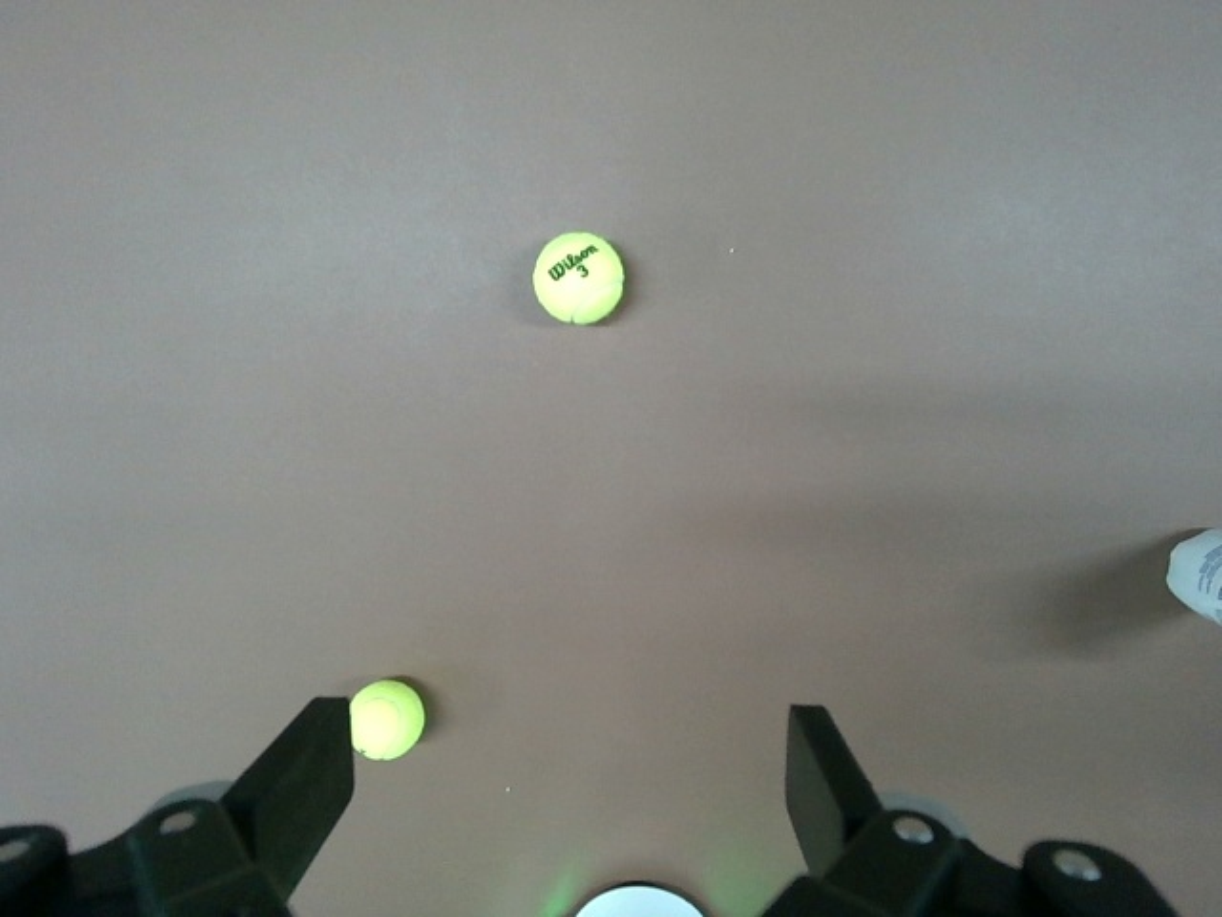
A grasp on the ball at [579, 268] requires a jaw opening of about seven centimetres.
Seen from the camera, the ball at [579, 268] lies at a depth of fifty-four centimetres.
